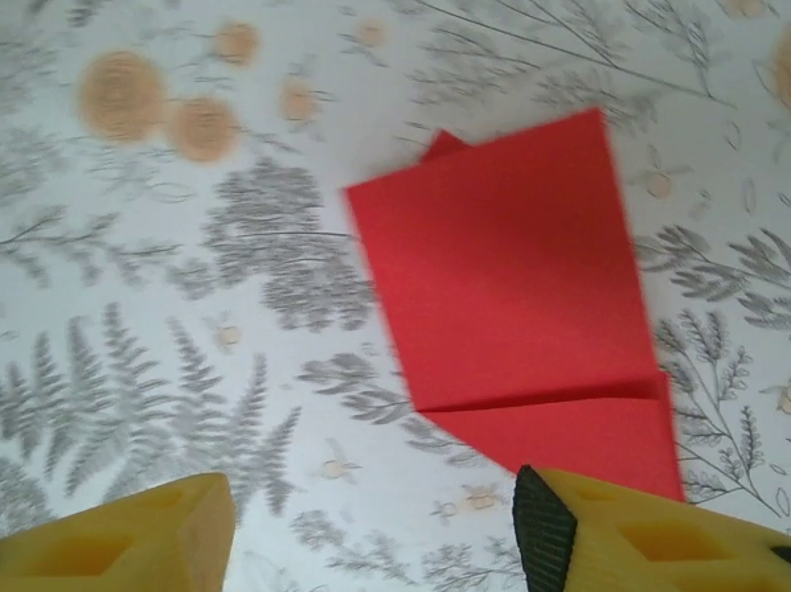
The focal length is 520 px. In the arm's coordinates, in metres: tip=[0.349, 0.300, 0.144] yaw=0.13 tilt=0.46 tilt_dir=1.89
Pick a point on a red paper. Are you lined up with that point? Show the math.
Red paper: at (495, 243)
Spot straight below the gripper: (402, 383)
Gap right in the image: about 0.038 m
Gap up in the image: about 0.057 m
Image right, in the arm's axes = (cos(yaw), sin(yaw)) = (cos(0.13), sin(0.13)) = (0.992, 0.130)
Image up, in the arm's axes = (-sin(yaw), cos(yaw)) = (-0.130, 0.992)
Move = gap right * image right + gap up * image up = 0.038 * (0.992, 0.130) + 0.057 * (-0.130, 0.992) = (0.030, 0.061) m
New position = tip + move = (0.349, 0.300) + (0.030, 0.061) = (0.379, 0.361) m
Length of the move = sqrt(0.030^2 + 0.061^2) = 0.068 m
Lined up (within 0.02 m)? 0.068 >= 0.02, so no
